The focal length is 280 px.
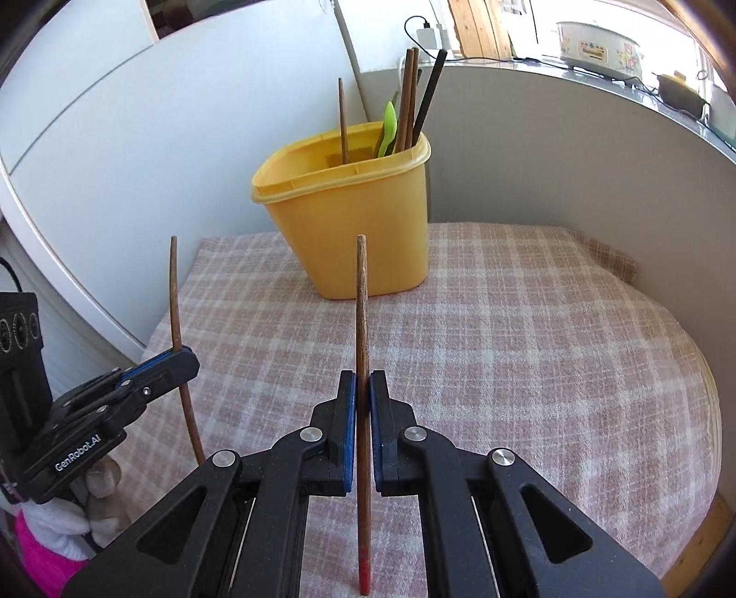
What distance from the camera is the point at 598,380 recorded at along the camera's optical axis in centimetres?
15.0

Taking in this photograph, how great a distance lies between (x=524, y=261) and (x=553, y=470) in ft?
0.624

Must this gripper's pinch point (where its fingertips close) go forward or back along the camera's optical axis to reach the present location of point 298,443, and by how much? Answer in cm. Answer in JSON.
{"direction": "back", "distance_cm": 5.9}

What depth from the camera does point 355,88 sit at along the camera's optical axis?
40.9 centimetres

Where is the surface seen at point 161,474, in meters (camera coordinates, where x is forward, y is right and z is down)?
(0.178, -0.188, 0.158)

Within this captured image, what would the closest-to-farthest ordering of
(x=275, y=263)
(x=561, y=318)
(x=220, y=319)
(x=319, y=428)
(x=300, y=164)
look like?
1. (x=319, y=428)
2. (x=561, y=318)
3. (x=300, y=164)
4. (x=220, y=319)
5. (x=275, y=263)

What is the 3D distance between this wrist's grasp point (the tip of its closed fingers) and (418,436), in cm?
5.6

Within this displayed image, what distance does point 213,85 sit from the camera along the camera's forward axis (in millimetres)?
274

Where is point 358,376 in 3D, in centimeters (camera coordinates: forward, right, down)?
(10.8, -0.2, 2.8)

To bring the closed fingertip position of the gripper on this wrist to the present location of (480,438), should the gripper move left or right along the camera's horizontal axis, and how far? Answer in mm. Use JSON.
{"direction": "right", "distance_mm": 75}

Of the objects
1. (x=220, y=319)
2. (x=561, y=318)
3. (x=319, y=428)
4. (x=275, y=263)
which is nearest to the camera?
(x=319, y=428)

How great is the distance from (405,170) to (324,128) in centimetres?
36.8

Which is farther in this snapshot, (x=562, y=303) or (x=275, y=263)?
(x=275, y=263)

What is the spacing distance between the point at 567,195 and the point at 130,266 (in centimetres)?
61.5

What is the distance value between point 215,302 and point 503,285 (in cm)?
31.1

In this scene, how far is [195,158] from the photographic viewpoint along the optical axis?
326 mm

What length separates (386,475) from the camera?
0.063 metres

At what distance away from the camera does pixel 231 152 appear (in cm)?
36.1

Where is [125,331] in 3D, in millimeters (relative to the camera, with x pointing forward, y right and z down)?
(365, -419, 47)

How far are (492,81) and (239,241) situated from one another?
399 millimetres

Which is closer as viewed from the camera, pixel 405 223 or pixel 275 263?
pixel 405 223

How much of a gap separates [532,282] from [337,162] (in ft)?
0.703

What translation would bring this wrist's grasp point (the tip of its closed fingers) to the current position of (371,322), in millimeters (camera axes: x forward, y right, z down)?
(109, 6, -22)

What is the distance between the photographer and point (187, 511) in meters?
0.044

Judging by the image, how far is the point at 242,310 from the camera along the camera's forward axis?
0.286m

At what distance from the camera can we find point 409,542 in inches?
4.90

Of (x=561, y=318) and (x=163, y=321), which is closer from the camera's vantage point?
(x=561, y=318)
